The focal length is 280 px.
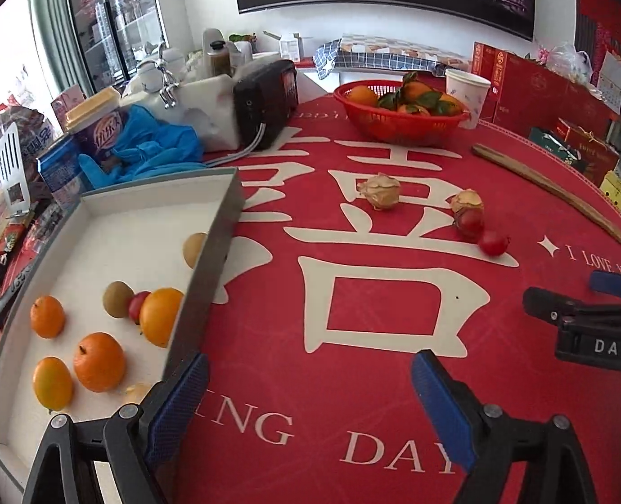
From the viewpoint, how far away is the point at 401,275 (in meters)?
0.18

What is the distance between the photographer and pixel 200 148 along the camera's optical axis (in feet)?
0.91

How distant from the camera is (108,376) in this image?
0.383ft

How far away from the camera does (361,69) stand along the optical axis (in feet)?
4.07

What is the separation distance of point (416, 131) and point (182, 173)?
9.36 inches

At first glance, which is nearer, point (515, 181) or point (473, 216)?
point (473, 216)

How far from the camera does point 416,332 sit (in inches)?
5.82

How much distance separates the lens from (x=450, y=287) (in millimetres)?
166

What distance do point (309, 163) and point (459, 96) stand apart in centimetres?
25.7

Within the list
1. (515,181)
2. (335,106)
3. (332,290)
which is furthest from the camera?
(335,106)

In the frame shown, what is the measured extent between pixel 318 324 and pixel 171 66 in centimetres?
31.4

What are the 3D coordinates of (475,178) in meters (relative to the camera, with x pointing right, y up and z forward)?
(0.175, 0.083, 0.252)

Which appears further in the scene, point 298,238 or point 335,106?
point 335,106

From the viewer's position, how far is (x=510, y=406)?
0.11 metres

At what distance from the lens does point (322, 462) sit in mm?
105

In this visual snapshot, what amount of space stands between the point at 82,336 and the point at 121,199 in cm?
15.0

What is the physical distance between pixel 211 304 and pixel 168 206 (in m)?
0.13

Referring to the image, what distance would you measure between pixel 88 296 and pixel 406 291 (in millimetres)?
253

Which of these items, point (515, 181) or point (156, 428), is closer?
point (156, 428)

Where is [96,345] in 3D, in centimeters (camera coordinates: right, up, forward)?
(-12.6, -5.1, 11.9)

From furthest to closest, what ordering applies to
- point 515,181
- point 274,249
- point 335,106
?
point 335,106, point 515,181, point 274,249

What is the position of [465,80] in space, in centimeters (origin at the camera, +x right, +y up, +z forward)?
(21.5, 24.8, 28.8)

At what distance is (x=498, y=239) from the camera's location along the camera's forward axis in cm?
16.9
